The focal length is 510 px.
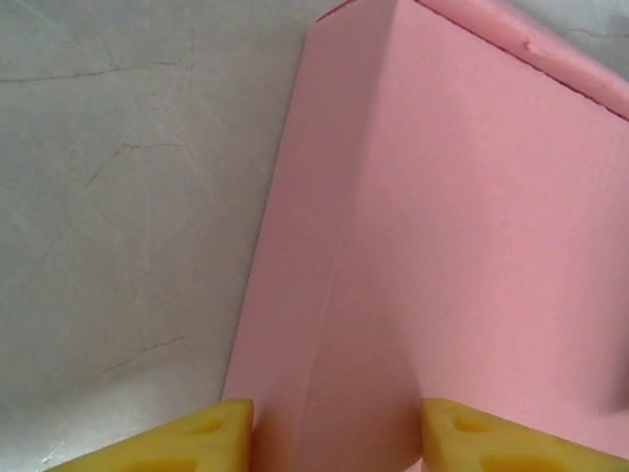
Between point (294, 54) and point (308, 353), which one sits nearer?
point (308, 353)

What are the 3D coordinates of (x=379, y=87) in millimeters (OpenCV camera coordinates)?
(10, -24, 80)

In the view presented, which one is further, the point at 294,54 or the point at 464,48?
the point at 294,54

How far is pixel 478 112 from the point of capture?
0.296 ft

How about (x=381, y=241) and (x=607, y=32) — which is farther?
(x=607, y=32)

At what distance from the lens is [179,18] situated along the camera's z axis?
0.100 meters

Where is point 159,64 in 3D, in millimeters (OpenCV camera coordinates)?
(-30, -34, 100)

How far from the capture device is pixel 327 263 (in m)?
0.082

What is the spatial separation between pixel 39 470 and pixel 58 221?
0.050m

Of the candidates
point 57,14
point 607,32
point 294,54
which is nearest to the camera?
point 57,14

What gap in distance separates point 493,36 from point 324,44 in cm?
3.2

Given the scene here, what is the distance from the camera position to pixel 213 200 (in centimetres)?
10.9

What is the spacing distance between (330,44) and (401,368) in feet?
0.206

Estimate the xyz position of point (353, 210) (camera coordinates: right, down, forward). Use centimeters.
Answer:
(0.6, -0.4, 8.1)

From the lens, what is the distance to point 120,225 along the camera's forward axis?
0.331 feet

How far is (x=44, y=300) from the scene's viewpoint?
0.317 ft

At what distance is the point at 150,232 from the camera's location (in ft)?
0.341

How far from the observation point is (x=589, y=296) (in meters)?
0.115

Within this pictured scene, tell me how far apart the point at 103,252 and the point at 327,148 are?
0.160 ft

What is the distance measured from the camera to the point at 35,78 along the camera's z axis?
0.298ft

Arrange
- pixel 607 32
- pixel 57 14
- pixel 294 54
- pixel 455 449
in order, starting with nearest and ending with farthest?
1. pixel 455 449
2. pixel 57 14
3. pixel 294 54
4. pixel 607 32

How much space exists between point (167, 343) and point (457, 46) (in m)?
0.082

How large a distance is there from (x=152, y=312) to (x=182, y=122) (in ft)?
0.131
